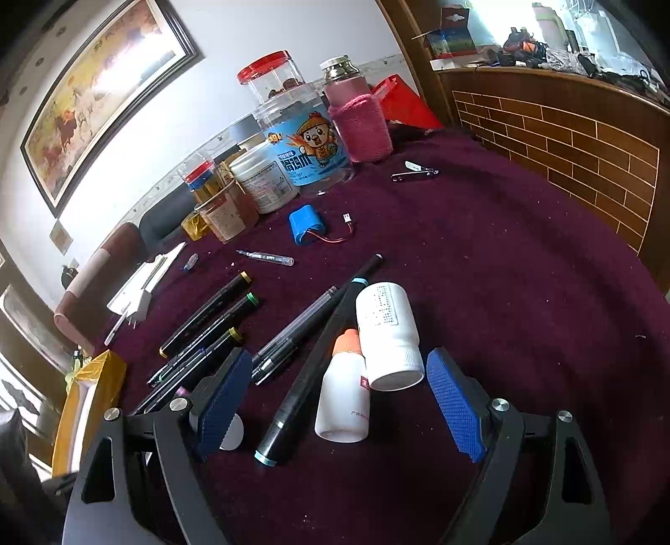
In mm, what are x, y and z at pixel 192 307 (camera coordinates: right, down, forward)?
(-198, 32, 312)

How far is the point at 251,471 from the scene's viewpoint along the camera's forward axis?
130 mm

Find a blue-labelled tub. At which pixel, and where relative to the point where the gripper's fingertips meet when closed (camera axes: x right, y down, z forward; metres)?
(310,143), offset (-0.037, -0.228, 0.185)

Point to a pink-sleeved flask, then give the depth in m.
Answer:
(360, 113), 0.322 m

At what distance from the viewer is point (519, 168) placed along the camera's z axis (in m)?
0.209

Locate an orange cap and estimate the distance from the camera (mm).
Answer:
(347, 343), 154 mm

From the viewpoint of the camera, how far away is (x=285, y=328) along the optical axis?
0.654 feet

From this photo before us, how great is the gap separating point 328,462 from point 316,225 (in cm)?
23.0

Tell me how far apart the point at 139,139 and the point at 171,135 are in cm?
27.2

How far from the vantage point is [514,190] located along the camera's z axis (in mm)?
192

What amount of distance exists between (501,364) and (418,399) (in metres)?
0.052

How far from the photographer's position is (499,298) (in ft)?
0.480

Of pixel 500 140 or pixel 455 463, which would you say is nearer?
pixel 455 463

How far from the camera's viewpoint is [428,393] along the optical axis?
0.421 ft

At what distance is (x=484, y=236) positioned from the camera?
187mm

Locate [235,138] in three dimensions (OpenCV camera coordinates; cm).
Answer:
(-20.7, -29.6, 43.7)

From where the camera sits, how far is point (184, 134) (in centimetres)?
127.1

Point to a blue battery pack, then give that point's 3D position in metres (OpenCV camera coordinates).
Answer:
(308,224), at (-0.032, -0.066, 0.283)

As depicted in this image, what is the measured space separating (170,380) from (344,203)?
0.289 meters

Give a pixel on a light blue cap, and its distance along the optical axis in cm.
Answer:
[302, 394], 14.7 cm

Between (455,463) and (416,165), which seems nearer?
(455,463)
